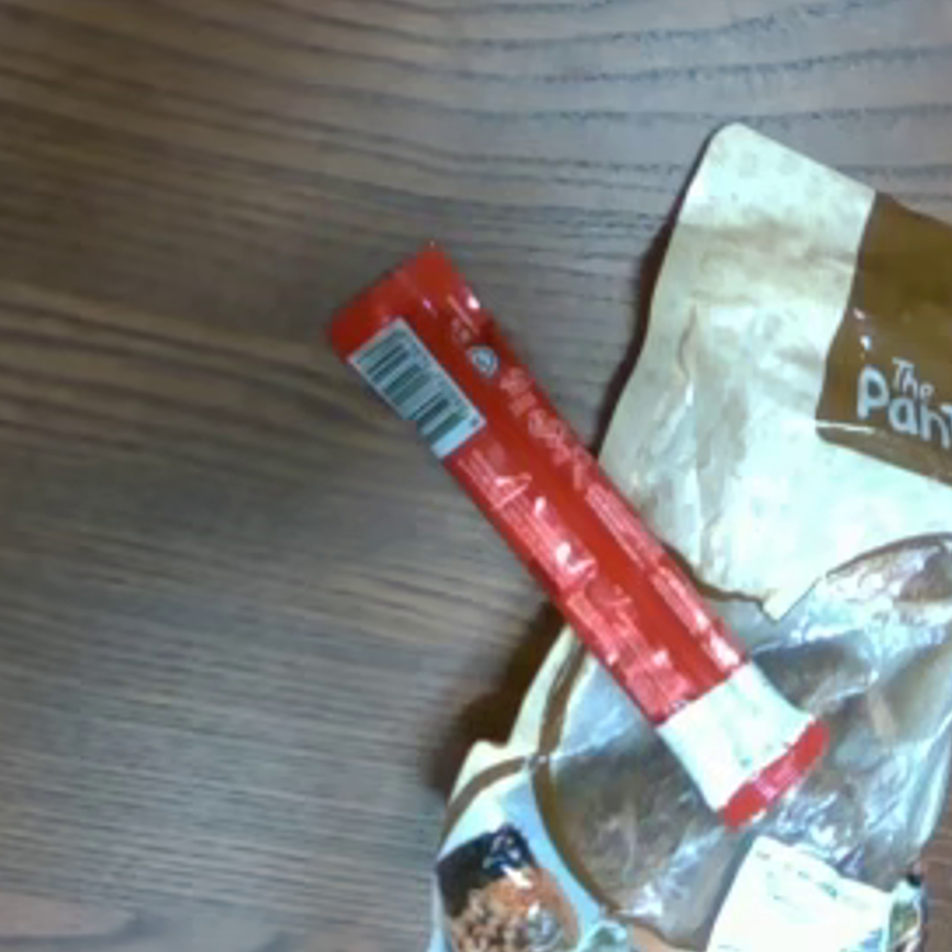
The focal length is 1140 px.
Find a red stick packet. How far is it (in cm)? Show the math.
Location: (414, 337)
Endpoints: (374, 283), (783, 794)
Span in pixels = √((783 − 374)² + (794 − 283)²) = 655 px
True span ≈ 16.0 cm
Distance = focal length × true span ÷ span in pixels = 1140 × 16.0 ÷ 655 = 27.8 cm
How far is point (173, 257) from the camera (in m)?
0.266
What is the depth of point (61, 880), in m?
0.301
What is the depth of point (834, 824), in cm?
28.9
